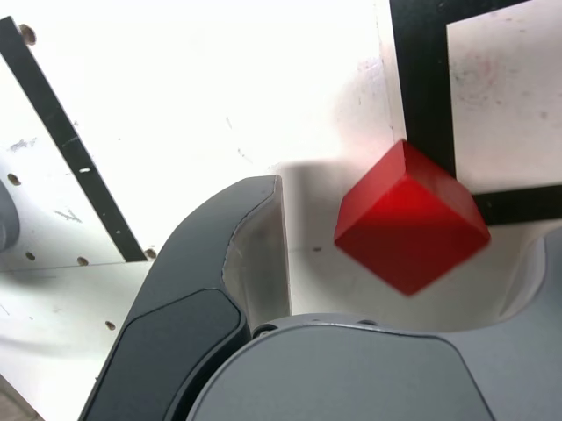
The spot at pixel x=461, y=327 is at a depth of nineteen centimetres.
The camera's distance to the red cube located at x=411, y=220 comes out to twelve centimetres.
From the lens, the spot at pixel x=71, y=377 is about thirty-five centimetres away.
Depth-wise, the spot at pixel x=212, y=112 exceeds the spot at pixel x=494, y=87 by four centimetres.
Checking the spot at pixel x=117, y=318 against the spot at pixel x=327, y=45, the one with less depth is the spot at pixel x=327, y=45.
From where the picture was taken, the spot at pixel x=404, y=262 is about thirteen centimetres away.
The red cube located at x=411, y=220 and the spot at pixel x=71, y=377 are thirty-nine centimetres apart.
